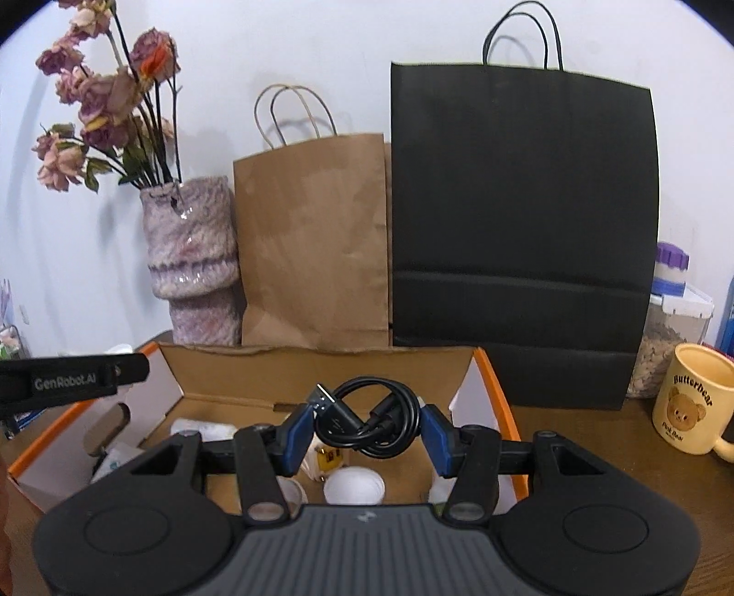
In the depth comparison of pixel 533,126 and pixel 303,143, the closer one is pixel 533,126.
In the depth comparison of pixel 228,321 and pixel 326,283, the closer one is pixel 326,283.
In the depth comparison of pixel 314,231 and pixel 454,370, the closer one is pixel 454,370.
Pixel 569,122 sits 21.1 centimetres from the camera.
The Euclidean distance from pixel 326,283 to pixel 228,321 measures 16.7 centimetres.
